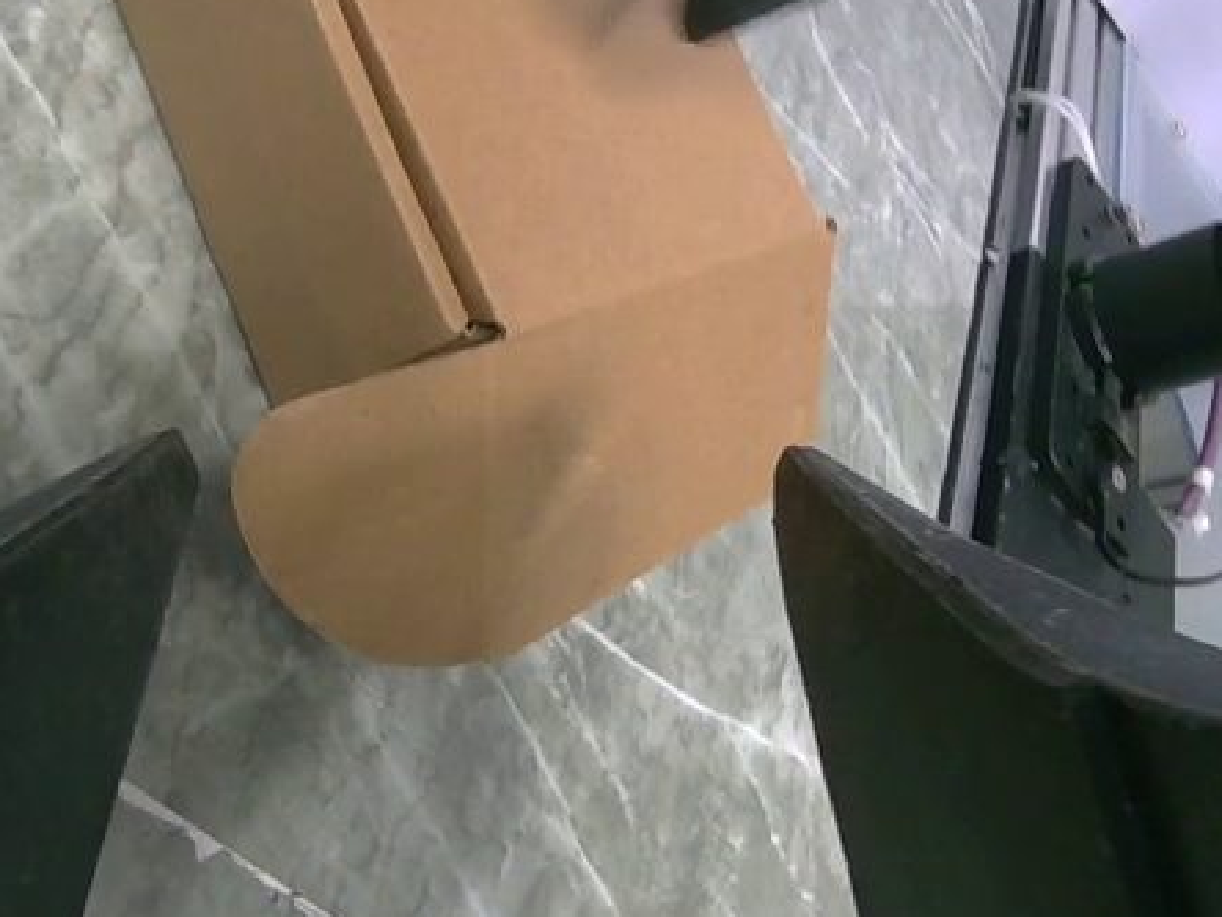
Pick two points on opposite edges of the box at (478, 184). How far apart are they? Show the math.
True size ≈ 12.0 cm
Endpoints: (210, 248), (767, 116)
Size in pixels = sqrt((767 - 210)^2 + (248 - 116)^2) = 572 px
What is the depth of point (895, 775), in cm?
10.0
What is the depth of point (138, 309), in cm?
19.9
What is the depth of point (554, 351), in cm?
17.6
